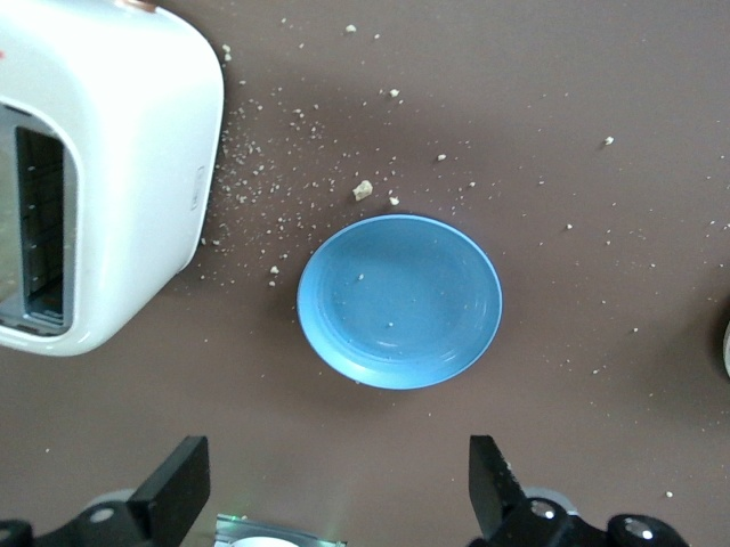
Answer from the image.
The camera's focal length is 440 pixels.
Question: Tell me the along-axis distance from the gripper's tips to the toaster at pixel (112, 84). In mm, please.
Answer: 76

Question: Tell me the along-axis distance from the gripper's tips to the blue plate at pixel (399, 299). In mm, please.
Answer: 283

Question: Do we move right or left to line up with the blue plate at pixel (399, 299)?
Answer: right

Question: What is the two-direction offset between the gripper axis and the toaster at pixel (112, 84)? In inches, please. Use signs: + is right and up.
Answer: [-4.8, 6.2]

